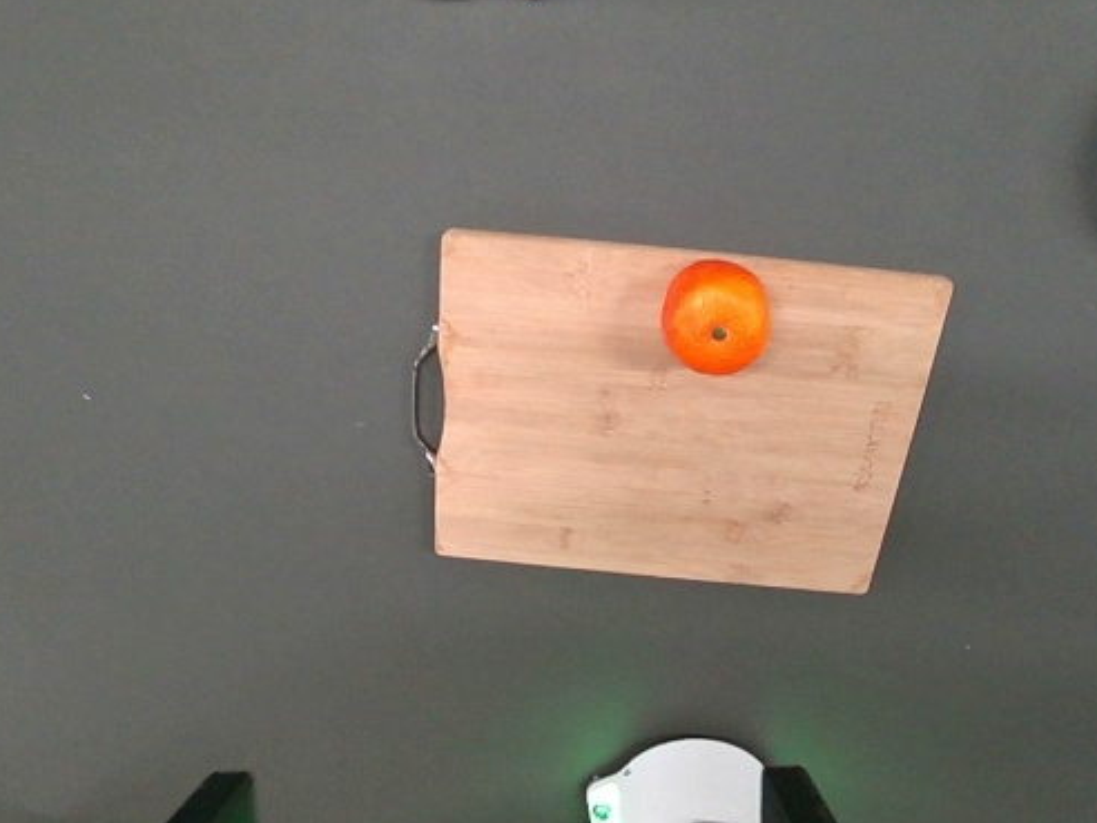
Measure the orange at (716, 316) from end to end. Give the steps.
Actual size: about 7.0 cm
Edge pixels: (716, 259), (716, 373)
Size in the image = 373 - 259 = 114 px
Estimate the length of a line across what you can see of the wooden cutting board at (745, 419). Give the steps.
Actual size: about 32.5 cm
Edge pixels: (444, 392), (910, 434)
Size in the image = sqrt((910 - 444)^2 + (434 - 392)^2) = 468 px
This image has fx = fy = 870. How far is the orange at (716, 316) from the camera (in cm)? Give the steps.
Depth = focal length * actual size / size in the image = 870 * 7.0 / 114 = 53.4 cm
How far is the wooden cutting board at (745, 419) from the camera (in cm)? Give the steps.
Depth = focal length * actual size / size in the image = 870 * 32.5 / 468 = 60.4 cm
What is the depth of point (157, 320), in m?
0.596
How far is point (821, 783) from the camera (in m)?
0.756
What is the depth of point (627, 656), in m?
0.705
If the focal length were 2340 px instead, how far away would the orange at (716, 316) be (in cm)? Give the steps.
Depth = focal length * actual size / size in the image = 2340 * 7.0 / 114 = 143.7 cm
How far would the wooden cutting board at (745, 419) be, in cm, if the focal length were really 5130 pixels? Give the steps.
Depth = focal length * actual size / size in the image = 5130 * 32.5 / 468 = 356.2 cm
